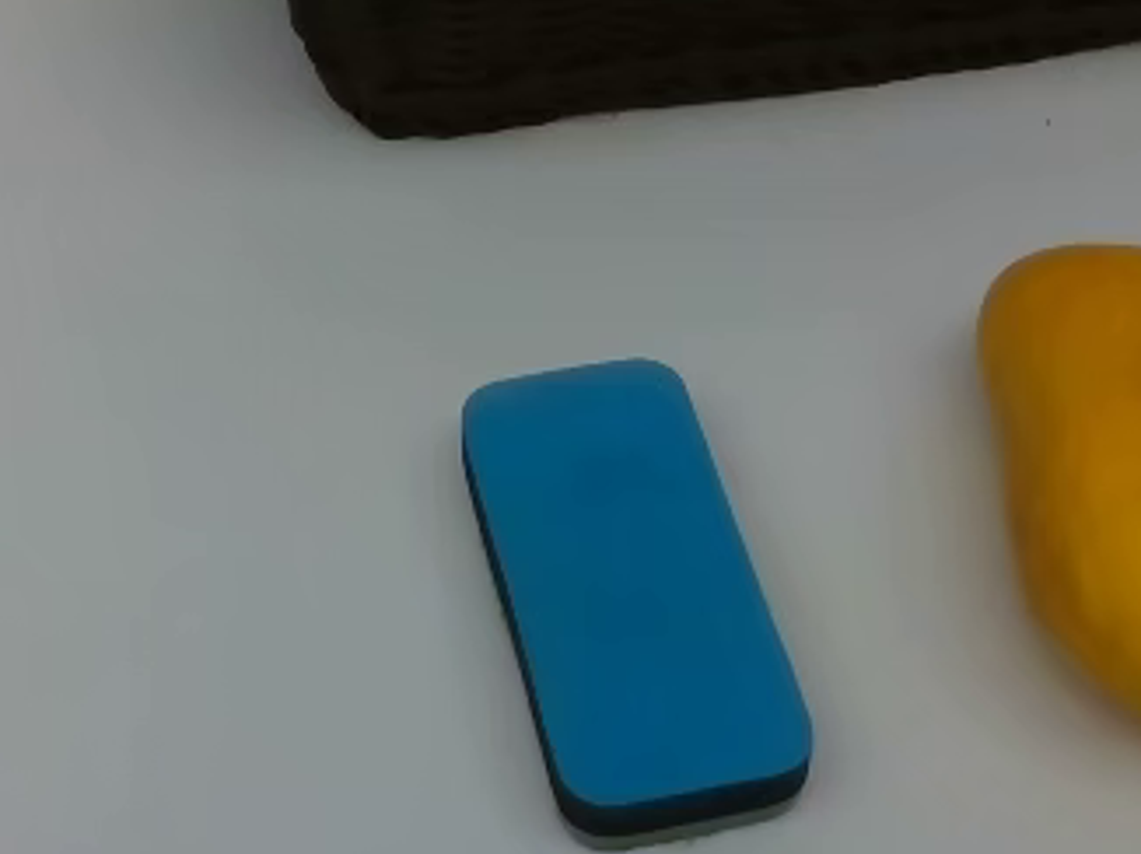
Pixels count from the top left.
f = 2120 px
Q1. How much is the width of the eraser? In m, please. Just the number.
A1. 0.05

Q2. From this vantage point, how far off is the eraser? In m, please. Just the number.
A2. 0.42

